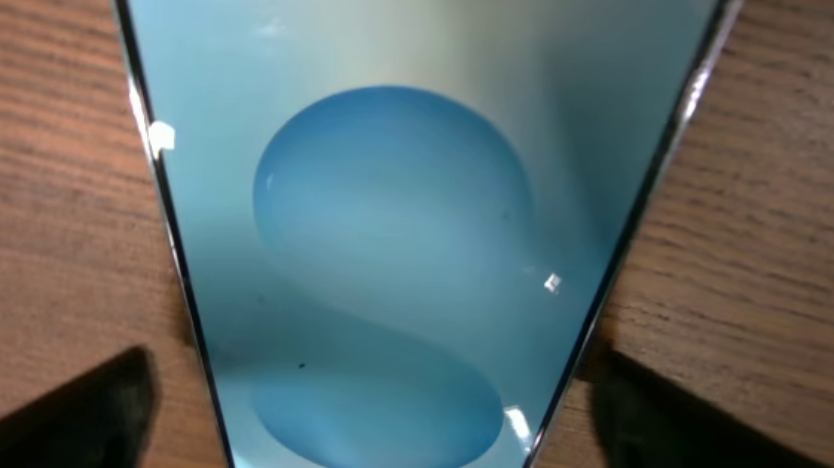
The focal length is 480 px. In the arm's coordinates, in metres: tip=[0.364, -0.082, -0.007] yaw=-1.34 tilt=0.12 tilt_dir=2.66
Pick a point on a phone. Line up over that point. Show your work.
Phone: pixel (415, 94)
Spot straight below the gripper: (376, 372)
Error right in the image ≈ 0.005 m
Error up in the image ≈ 0.057 m
Image right, in the arm's axes = (cos(yaw), sin(yaw)) = (cos(-1.34), sin(-1.34)) = (0.229, -0.973)
Image up, in the arm's axes = (-sin(yaw), cos(yaw)) = (0.973, 0.229)
Move = error right · image right + error up · image up = 0.005 · (0.229, -0.973) + 0.057 · (0.973, 0.229) = (0.057, 0.008) m
Goal = tip + move = (0.364, -0.082) + (0.057, 0.008) = (0.421, -0.074) m
Length of the move = √(0.057² + 0.008²) = 0.058 m
Lined up before moving (within 0.02 m)? 0.058 ≥ 0.02, so no
